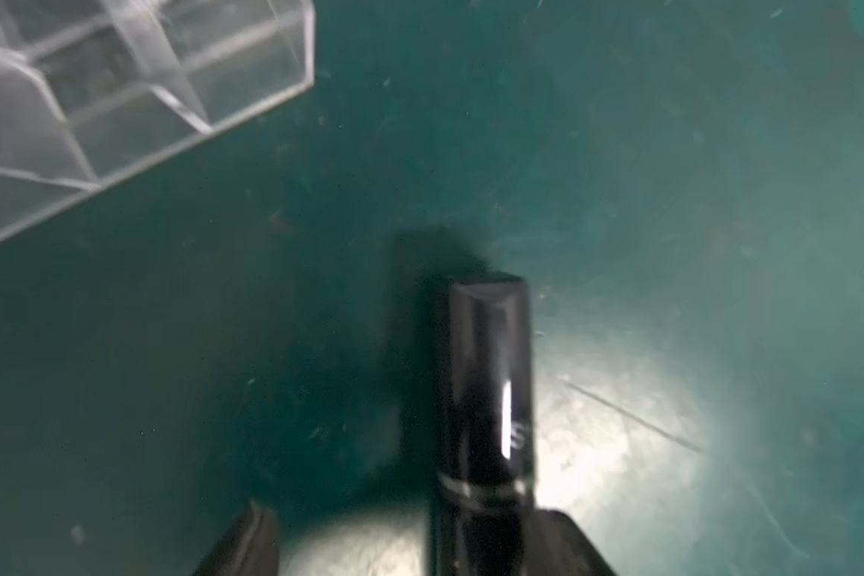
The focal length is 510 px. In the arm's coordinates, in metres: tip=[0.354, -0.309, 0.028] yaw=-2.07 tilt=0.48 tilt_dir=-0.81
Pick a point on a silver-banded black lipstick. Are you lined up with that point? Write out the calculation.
Silver-banded black lipstick: pixel (484, 423)
Spot straight below the gripper: (393, 502)
Gap right in the image ≈ 0.015 m
Gap up in the image ≈ 0.020 m
Image right, in the arm's axes = (cos(yaw), sin(yaw)) = (cos(-2.07), sin(-2.07)) = (-0.479, -0.878)
Image up, in the arm's axes = (-sin(yaw), cos(yaw)) = (0.878, -0.479)
Move = gap right × image right + gap up × image up = 0.015 × (-0.479, -0.878) + 0.020 × (0.878, -0.479) = (0.010, -0.023) m
Goal = tip + move = (0.354, -0.309) + (0.010, -0.023) = (0.364, -0.332) m
Length of the move = √(0.010² + (-0.023)²) = 0.025 m
Lined up (within 0.02 m)? 0.025 ≥ 0.02, so no
